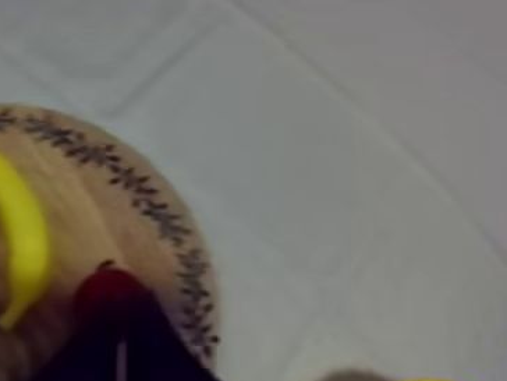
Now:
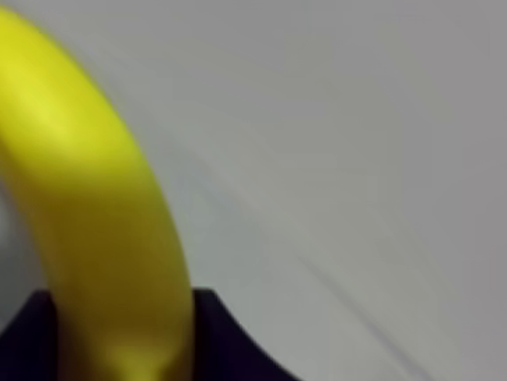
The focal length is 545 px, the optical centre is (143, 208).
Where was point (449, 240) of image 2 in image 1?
out of view
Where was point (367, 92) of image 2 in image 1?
[497, 33]
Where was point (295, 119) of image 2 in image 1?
[441, 58]
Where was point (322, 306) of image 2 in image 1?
[460, 228]
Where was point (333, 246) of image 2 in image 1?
[467, 174]
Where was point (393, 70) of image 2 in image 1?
out of view
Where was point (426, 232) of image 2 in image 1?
out of view
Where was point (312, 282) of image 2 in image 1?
[451, 207]
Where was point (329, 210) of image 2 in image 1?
[465, 139]
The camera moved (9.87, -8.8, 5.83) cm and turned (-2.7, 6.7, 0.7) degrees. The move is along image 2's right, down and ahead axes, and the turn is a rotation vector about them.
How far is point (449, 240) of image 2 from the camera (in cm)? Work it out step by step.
In image 1: out of view, so can't triangulate
Depth ≈ 35.2 cm
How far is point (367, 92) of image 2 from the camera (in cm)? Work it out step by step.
In image 1: (497, 33)
Lens distortion: too large to triangulate
Depth ≈ 31.7 cm
